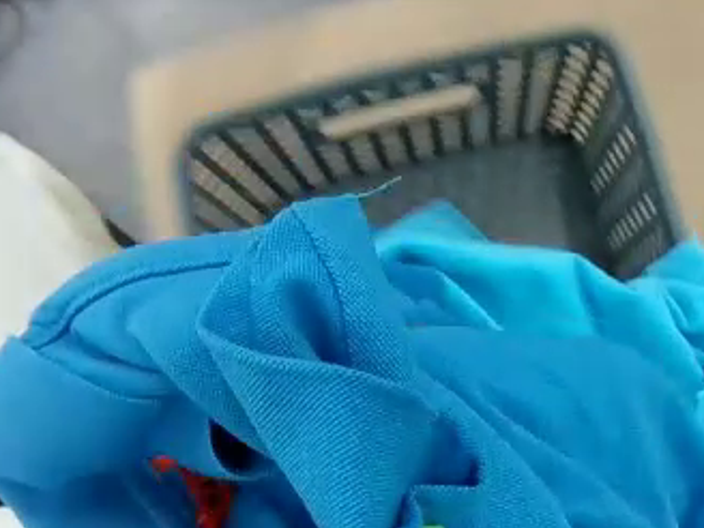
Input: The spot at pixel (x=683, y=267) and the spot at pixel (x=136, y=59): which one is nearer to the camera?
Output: The closer one is the spot at pixel (x=683, y=267).
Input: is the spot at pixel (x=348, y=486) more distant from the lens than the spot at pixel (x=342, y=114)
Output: no
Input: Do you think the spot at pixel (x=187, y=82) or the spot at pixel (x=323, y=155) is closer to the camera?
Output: Looks like the spot at pixel (x=323, y=155).
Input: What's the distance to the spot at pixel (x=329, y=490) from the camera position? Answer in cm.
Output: The spot at pixel (x=329, y=490) sits about 11.9 centimetres away.
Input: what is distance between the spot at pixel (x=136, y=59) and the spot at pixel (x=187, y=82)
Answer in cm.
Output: Roughly 111.5 centimetres.
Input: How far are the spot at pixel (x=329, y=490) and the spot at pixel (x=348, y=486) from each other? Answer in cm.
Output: About 0.3 centimetres, straight-line.
